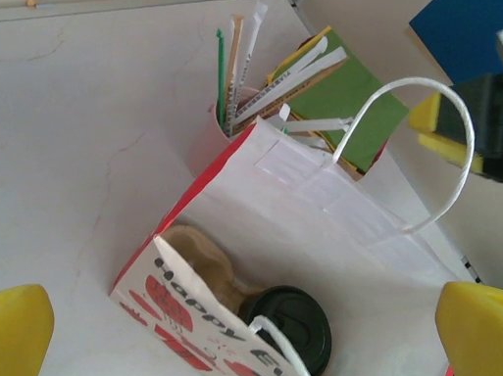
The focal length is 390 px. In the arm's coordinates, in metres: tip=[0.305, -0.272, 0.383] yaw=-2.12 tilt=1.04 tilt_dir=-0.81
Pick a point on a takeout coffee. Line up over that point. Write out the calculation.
Takeout coffee: pixel (290, 329)
Spot straight below the gripper: (96, 365)
Gap right in the image ≈ 0.152 m
Gap up in the image ≈ 0.027 m
Image right, in the arm's axes = (cos(yaw), sin(yaw)) = (cos(-2.12), sin(-2.12)) = (-0.522, -0.853)
Image up, in the arm's axes = (-sin(yaw), cos(yaw)) = (0.853, -0.522)
Move = gap right * image right + gap up * image up = 0.152 * (-0.522, -0.853) + 0.027 * (0.853, -0.522) = (-0.056, -0.144) m
New position = tip + move = (0.305, -0.272) + (-0.056, -0.144) = (0.249, -0.416) m
Length of the move = sqrt((-0.056)^2 + (-0.144)^2) = 0.155 m
Lined up already (within 0.02 m)? 0.155 >= 0.02, so no
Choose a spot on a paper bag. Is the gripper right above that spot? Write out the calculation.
Paper bag: pixel (334, 205)
Spot straight below the gripper: (96, 365)
Gap right in the image ≈ 0.140 m
Gap up in the image ≈ 0.105 m
Image right, in the arm's axes = (cos(yaw), sin(yaw)) = (cos(-2.12), sin(-2.12)) = (-0.522, -0.853)
Image up, in the arm's axes = (-sin(yaw), cos(yaw)) = (0.853, -0.522)
Move = gap right * image right + gap up * image up = 0.140 * (-0.522, -0.853) + 0.105 * (0.853, -0.522) = (0.016, -0.174) m
New position = tip + move = (0.305, -0.272) + (0.016, -0.174) = (0.321, -0.446) m
Length of the move = sqrt(0.016^2 + (-0.174)^2) = 0.175 m
Lined up (within 0.02 m)? 0.175 >= 0.02, so no
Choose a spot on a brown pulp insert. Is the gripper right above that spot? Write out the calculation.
Brown pulp insert: pixel (202, 263)
Spot straight below the gripper: (96, 365)
Gap right in the image ≈ 0.097 m
Gap up in the image ≈ 0.106 m
Image right, in the arm's axes = (cos(yaw), sin(yaw)) = (cos(-2.12), sin(-2.12)) = (-0.522, -0.853)
Image up, in the arm's axes = (-sin(yaw), cos(yaw)) = (0.853, -0.522)
Move = gap right * image right + gap up * image up = 0.097 * (-0.522, -0.853) + 0.106 * (0.853, -0.522) = (0.040, -0.138) m
New position = tip + move = (0.305, -0.272) + (0.040, -0.138) = (0.345, -0.410) m
Length of the move = sqrt(0.040^2 + (-0.138)^2) = 0.144 m
Lined up (within 0.02 m)? 0.144 >= 0.02, so no
